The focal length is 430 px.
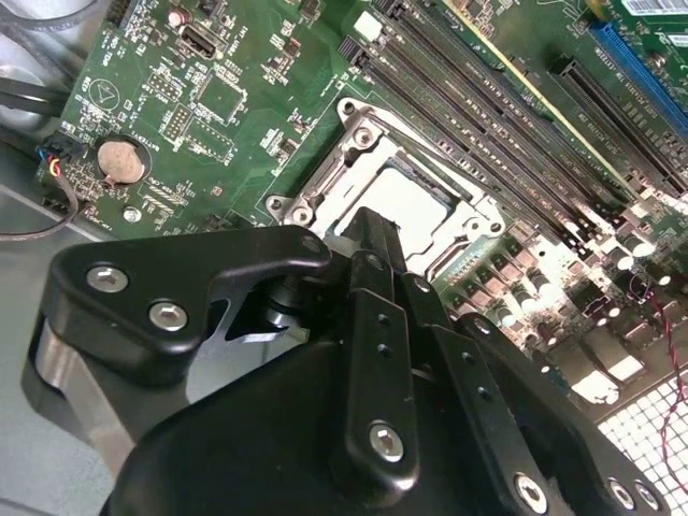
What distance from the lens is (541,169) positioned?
0.202 m

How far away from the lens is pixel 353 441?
0.060 m

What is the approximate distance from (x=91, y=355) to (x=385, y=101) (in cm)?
15.5

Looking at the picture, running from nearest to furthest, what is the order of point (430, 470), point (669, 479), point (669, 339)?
1. point (430, 470)
2. point (669, 479)
3. point (669, 339)

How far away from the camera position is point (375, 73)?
17.7 centimetres

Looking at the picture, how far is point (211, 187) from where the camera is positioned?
203mm

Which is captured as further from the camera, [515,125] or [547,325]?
[547,325]

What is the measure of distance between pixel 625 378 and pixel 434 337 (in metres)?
0.200

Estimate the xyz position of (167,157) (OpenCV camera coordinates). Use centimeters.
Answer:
(-8.1, -4.5, 19.5)

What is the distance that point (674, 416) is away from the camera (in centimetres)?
21.2

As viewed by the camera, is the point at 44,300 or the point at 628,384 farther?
the point at 628,384

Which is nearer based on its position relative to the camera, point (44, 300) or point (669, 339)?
point (44, 300)

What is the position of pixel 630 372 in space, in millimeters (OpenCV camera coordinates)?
(159, 64, 232)

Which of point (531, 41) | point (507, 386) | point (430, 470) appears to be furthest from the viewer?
point (531, 41)

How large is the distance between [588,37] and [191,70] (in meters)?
0.165

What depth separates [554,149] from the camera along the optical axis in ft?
0.644

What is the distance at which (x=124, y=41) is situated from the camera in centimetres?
17.1

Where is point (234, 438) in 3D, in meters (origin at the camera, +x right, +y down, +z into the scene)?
(-0.015, 0.026, 0.061)

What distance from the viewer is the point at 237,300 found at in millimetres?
95

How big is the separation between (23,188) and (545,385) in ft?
0.753

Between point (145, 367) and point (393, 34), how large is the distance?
154mm

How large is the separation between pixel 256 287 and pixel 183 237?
2.3 centimetres

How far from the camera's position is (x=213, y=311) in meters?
0.092
